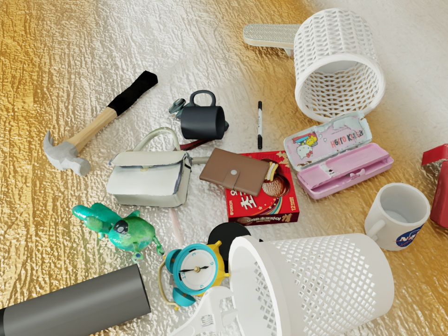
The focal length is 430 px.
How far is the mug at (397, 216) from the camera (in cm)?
77.3
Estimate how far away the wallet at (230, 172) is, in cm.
84.2
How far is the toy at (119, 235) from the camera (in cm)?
76.3
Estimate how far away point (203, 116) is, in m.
0.876
